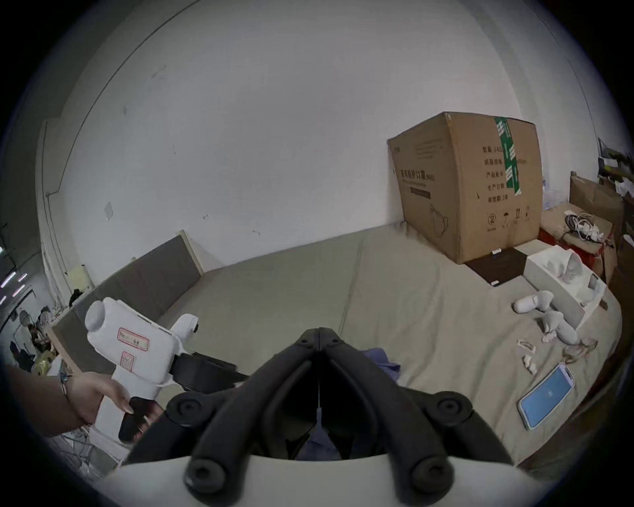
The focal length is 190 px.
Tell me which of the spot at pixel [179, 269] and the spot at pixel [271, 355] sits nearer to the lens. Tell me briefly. The spot at pixel [271, 355], it seems.
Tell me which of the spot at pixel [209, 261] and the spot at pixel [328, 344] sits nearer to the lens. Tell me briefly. The spot at pixel [328, 344], it seems.
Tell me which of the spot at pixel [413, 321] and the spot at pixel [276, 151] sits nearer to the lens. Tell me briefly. The spot at pixel [413, 321], it seems.
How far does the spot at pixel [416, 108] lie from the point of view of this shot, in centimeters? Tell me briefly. The spot at pixel [416, 108] sits about 80.2 centimeters away.
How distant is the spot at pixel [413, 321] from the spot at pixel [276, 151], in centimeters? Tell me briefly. That's roughly 107.5 centimeters.
